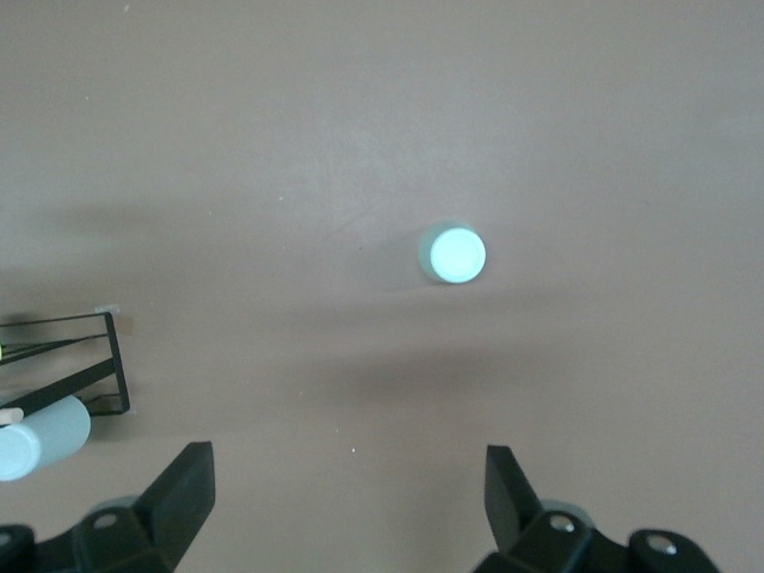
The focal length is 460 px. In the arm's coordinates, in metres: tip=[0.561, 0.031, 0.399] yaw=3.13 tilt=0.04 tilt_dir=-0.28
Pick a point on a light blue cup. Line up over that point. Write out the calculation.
Light blue cup: pixel (36, 442)
Spot straight below the gripper: (386, 302)
Error right in the picture ≈ -0.332 m
Error up in the picture ≈ -0.112 m
Picture right, in the arm's axes = (cos(yaw), sin(yaw)) = (cos(3.13), sin(3.13)) = (-1.000, 0.012)
Picture up, in the arm's axes = (-sin(yaw), cos(yaw)) = (-0.012, -1.000)
Move = error right · picture right + error up · picture up = -0.332 · (-1.000, 0.012) + (-0.112) · (-0.012, -1.000) = (0.333, 0.108) m
Target = tip + move = (0.561, 0.031) + (0.333, 0.108) = (0.894, 0.139) m
Distance to move = √(0.333² + 0.108²) = 0.350 m
Lined up before the move (within 0.02 m)? 0.350 ≥ 0.02, so no
